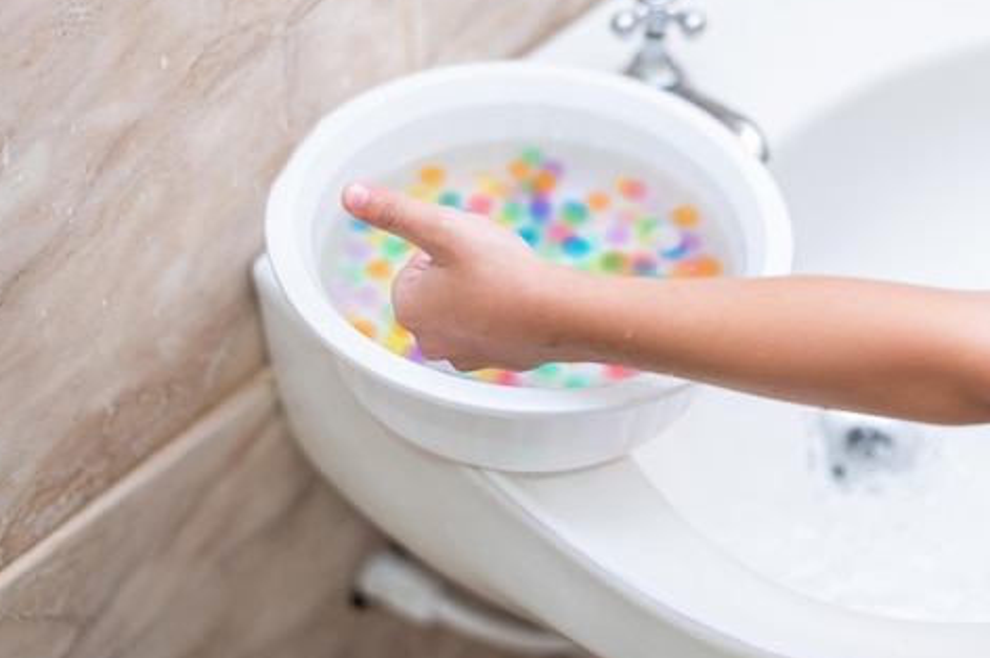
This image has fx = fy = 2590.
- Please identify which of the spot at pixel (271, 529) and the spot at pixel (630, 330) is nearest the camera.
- The spot at pixel (630, 330).
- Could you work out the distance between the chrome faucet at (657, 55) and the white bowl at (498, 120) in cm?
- Approx. 10.1 centimeters.
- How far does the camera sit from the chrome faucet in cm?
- Approx. 128.5 centimeters.
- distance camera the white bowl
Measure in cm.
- Approx. 123.0 centimeters.
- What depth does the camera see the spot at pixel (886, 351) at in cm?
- Approx. 102.6 centimeters.
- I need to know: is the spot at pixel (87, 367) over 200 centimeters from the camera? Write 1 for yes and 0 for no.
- 0
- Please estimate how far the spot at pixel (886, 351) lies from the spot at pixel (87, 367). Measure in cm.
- Approx. 36.7 centimeters.
